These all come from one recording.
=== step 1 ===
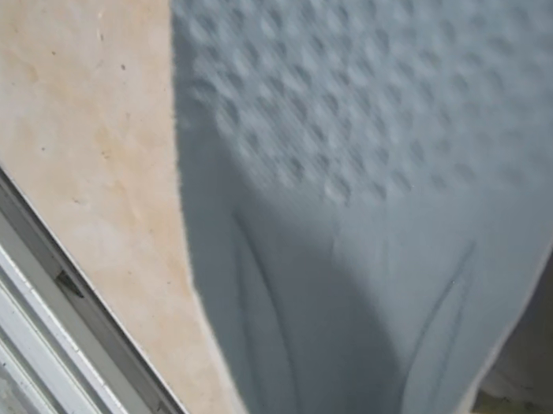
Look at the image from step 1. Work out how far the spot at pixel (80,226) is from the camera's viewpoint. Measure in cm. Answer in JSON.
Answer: {"result_cm": 25.4}
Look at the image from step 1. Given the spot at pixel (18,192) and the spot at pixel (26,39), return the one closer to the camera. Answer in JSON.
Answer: {"result": "spot at pixel (26,39)"}
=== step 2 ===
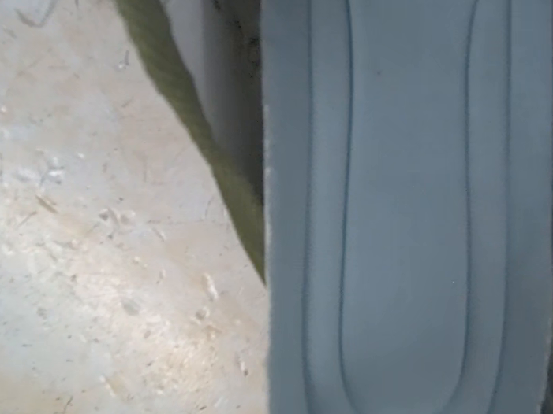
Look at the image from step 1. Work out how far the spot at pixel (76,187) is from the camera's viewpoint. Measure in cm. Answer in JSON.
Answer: {"result_cm": 24.6}
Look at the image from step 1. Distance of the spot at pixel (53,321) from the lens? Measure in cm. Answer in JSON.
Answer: {"result_cm": 28.0}
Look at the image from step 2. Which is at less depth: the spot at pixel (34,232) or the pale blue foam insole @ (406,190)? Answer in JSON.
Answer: {"result": "pale blue foam insole @ (406,190)"}
